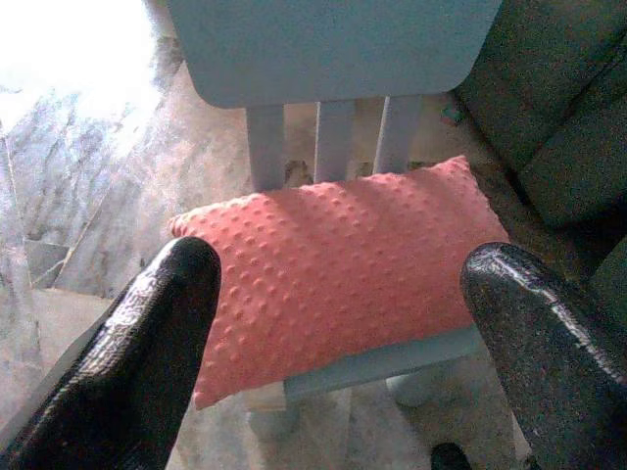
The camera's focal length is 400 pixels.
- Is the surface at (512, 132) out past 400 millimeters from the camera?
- yes
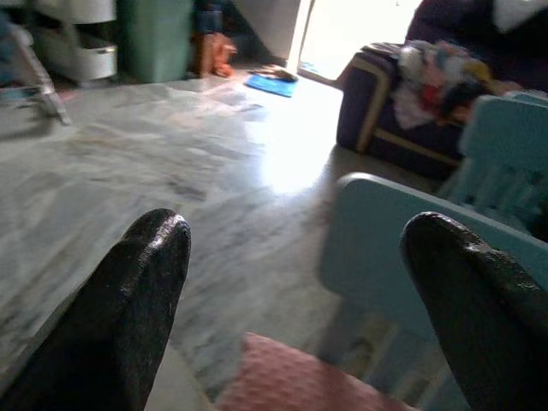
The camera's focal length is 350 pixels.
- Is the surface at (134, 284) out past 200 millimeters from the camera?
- no
